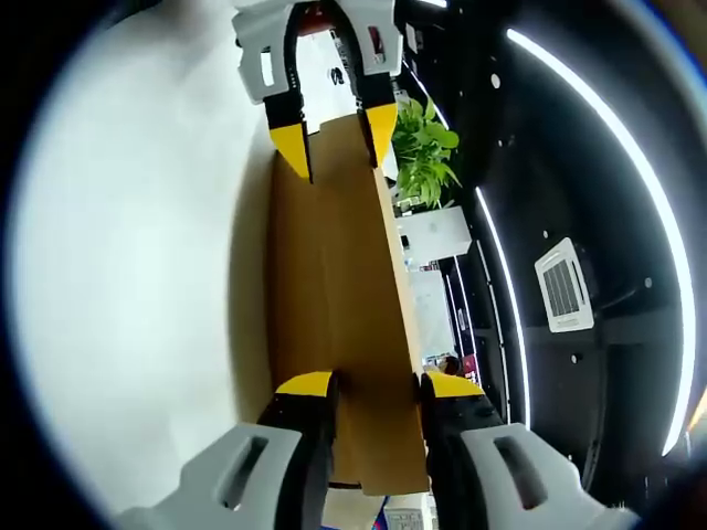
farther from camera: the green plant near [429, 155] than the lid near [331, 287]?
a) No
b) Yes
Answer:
b)
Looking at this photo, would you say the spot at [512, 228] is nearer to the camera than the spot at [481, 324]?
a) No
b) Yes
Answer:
b)
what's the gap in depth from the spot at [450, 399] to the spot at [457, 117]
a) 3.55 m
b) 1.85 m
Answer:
a)
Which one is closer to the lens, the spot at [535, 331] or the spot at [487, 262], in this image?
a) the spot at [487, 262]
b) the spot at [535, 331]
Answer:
b)
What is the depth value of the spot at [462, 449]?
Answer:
0.05 m
